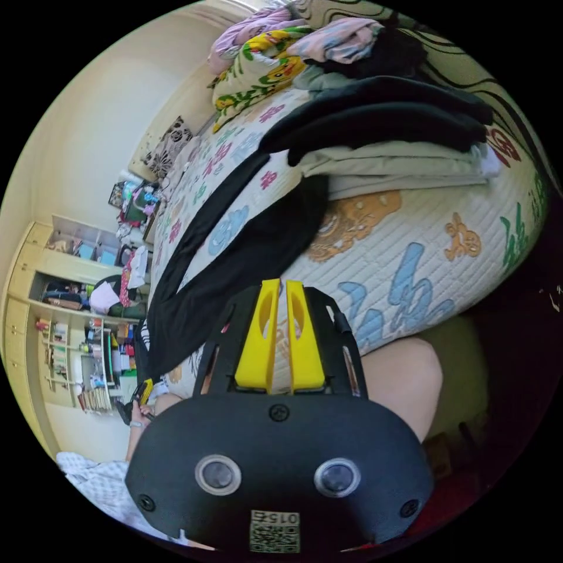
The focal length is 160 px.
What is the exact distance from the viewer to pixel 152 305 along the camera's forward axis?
0.599 metres

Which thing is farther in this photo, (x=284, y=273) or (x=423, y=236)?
(x=284, y=273)

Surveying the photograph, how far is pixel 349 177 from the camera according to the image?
17.1 cm

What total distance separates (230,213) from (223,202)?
57mm

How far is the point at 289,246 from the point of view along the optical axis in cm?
23.7

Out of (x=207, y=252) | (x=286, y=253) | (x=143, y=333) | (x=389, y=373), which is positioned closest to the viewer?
(x=389, y=373)

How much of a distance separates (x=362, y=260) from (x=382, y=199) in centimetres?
8.7

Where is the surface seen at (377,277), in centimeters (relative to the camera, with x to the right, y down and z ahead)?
(10.5, -1.1, 16.7)

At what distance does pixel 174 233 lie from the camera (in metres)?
0.647

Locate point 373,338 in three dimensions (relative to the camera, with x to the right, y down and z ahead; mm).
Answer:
(102, 58, 165)

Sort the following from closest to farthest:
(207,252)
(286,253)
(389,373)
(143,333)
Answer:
(389,373) → (286,253) → (207,252) → (143,333)

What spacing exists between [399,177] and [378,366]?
0.219 metres

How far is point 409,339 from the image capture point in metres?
0.152

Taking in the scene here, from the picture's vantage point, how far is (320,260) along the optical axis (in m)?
0.210

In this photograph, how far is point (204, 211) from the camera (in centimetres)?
43.9

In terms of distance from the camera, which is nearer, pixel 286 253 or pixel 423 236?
pixel 423 236

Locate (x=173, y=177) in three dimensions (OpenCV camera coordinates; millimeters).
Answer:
(-932, -930, 1050)

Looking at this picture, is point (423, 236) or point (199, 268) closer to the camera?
point (423, 236)

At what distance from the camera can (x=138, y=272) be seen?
1.086 meters

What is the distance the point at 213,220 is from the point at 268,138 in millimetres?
290

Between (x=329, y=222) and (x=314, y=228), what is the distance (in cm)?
2.3

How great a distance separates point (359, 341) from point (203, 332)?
330 mm

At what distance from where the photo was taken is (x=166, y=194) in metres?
1.054
